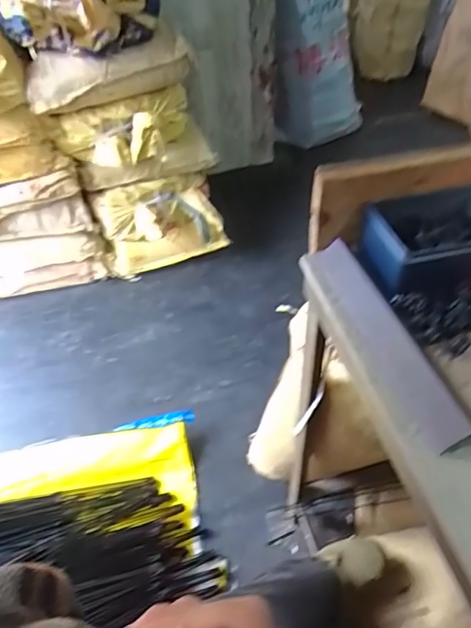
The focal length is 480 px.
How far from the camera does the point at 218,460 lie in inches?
49.36

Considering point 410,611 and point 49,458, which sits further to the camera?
point 49,458

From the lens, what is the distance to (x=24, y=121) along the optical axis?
1377mm

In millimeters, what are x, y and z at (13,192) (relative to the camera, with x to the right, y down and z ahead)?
(-635, -348, 1450)

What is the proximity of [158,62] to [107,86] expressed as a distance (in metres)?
0.15

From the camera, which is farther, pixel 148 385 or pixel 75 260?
pixel 75 260

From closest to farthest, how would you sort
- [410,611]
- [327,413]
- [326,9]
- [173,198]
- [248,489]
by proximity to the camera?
1. [327,413]
2. [410,611]
3. [248,489]
4. [173,198]
5. [326,9]

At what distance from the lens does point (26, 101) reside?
1338 millimetres

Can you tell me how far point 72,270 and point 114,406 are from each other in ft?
1.86

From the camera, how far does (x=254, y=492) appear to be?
3.837 ft

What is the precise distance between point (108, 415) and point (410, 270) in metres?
1.11

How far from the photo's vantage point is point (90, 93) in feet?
4.40

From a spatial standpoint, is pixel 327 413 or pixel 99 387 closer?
pixel 327 413

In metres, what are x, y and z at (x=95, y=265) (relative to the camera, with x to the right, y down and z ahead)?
(-0.481, -0.165, 1.713)

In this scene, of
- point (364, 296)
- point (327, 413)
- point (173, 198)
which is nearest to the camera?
point (364, 296)

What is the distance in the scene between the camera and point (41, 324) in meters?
1.67

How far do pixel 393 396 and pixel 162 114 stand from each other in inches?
52.71

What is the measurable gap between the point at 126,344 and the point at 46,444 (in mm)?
376

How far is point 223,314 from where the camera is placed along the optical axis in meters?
1.64

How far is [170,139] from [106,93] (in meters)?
0.28

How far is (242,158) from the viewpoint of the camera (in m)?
2.10

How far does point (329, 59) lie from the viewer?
6.951ft

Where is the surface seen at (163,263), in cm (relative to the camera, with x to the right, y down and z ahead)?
(-25.6, -18.1, 177.3)
